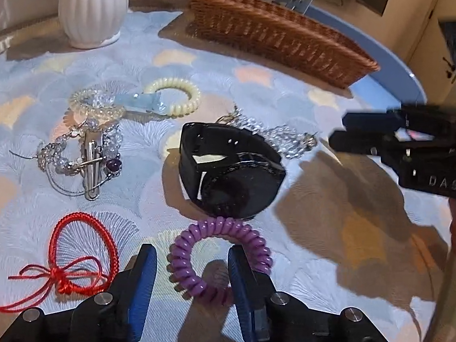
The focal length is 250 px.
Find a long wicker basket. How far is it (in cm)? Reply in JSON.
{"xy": [280, 33], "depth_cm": 25.4}
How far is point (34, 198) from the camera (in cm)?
14.0
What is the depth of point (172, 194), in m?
0.158
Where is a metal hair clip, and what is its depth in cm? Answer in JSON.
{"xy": [91, 161], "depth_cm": 15.9}
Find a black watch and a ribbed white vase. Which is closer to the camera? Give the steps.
Black watch: at (232, 169), depth ≈ 12.8 cm
Ribbed white vase: at (91, 5), depth ≈ 21.2 cm
Compare the depths: 12.8 < 21.2
Answer: black watch
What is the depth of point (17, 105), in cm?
19.0
